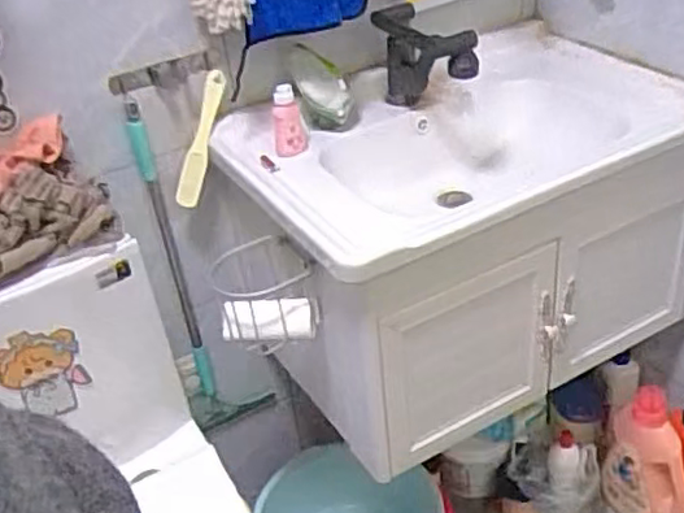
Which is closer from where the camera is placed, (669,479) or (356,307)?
(356,307)

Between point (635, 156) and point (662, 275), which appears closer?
point (635, 156)

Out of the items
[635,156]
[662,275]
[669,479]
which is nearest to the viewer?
[635,156]

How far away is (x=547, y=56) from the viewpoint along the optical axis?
143.6 cm

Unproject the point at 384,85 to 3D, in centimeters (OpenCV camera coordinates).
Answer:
(7.2, -28.5, 134.5)

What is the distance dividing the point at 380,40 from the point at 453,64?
7.35 inches

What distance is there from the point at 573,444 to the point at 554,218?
60.9 centimetres

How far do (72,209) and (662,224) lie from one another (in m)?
0.900

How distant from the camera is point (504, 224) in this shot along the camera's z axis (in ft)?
3.508

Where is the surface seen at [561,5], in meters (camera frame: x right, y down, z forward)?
(0.383, -0.437, 1.405)

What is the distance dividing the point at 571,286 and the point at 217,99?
2.011ft

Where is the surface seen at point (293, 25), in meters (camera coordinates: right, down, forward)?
(-0.071, -0.341, 1.193)

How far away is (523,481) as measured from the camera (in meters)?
1.543

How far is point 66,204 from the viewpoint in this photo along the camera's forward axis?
3.446 ft

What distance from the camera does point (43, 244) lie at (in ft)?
3.500

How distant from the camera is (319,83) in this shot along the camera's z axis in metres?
1.254

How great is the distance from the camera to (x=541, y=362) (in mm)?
1279

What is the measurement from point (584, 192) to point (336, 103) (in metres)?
0.401

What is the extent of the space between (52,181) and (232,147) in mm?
303

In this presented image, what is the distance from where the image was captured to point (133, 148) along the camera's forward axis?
1216mm

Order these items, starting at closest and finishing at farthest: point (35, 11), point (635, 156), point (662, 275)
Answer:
point (35, 11)
point (635, 156)
point (662, 275)

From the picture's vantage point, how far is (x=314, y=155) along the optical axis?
4.176 ft
